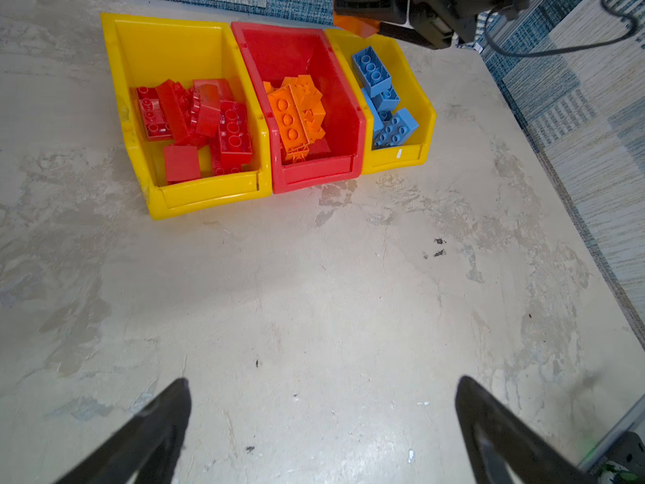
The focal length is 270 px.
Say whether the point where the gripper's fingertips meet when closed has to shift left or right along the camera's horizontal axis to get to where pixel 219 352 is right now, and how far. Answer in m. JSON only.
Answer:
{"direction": "left", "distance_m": 0.099}

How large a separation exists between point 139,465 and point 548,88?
82.1 cm

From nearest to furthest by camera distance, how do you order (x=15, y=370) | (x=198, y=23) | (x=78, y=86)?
(x=15, y=370)
(x=198, y=23)
(x=78, y=86)

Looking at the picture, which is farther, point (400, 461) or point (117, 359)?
point (400, 461)

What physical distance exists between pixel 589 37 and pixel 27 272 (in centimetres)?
90.0

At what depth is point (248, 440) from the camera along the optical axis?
0.246 metres

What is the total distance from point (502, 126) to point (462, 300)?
39.2cm

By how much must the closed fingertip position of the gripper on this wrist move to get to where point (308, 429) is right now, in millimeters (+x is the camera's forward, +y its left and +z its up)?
(168, 14, -121)

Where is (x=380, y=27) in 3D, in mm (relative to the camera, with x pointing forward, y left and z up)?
(269, -59, 204)

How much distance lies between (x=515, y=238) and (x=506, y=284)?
9.1cm

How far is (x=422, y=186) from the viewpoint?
1.372 ft

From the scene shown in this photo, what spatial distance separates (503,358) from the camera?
36.5 cm

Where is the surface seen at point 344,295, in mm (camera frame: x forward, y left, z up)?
(320, -25, -59)

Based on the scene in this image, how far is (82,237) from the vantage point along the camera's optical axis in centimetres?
25.4

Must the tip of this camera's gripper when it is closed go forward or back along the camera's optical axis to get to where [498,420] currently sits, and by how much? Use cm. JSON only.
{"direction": "back", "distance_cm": 2.1}

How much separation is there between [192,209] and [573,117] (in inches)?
28.70

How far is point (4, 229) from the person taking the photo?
0.777ft

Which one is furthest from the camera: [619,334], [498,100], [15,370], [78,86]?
[498,100]

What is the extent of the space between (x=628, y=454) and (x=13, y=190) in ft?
2.546

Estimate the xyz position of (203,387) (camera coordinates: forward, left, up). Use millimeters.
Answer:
(248, 107, -122)

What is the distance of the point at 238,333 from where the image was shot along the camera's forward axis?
0.889 feet

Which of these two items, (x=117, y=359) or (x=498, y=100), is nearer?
(x=117, y=359)

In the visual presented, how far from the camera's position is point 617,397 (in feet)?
1.356

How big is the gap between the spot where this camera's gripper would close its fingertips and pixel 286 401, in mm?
198

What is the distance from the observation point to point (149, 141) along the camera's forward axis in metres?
0.290

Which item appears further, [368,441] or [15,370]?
[368,441]

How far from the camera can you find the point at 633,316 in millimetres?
502
